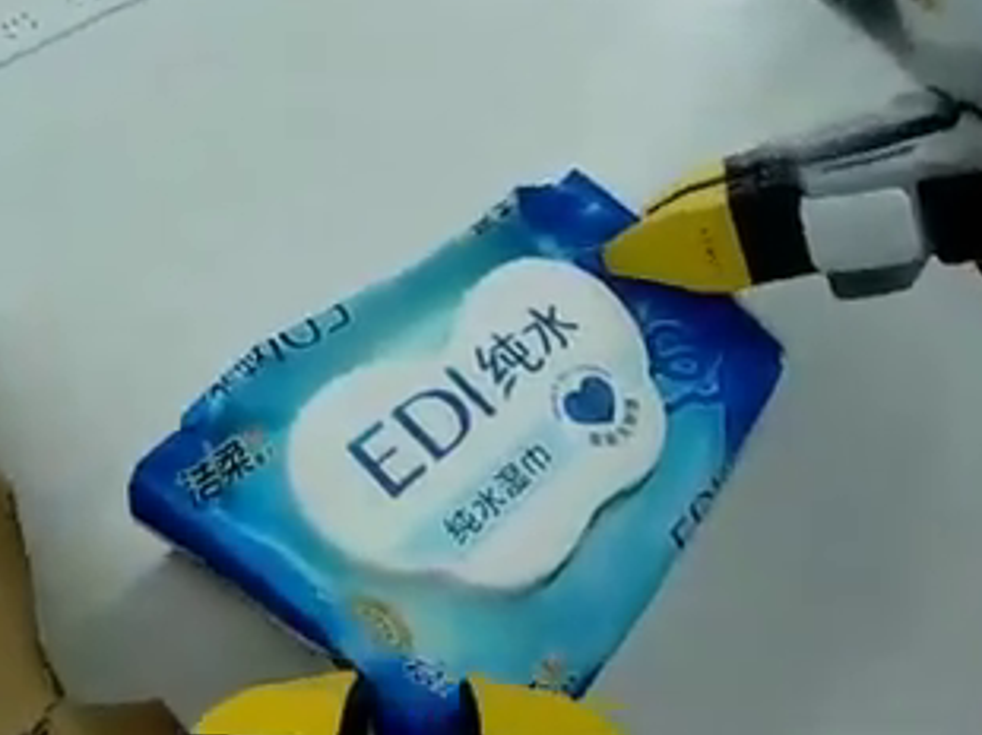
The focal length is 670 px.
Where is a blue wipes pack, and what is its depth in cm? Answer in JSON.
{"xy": [457, 476], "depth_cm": 16.0}
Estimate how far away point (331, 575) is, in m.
0.147
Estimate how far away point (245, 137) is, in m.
0.263
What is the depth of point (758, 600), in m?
0.200
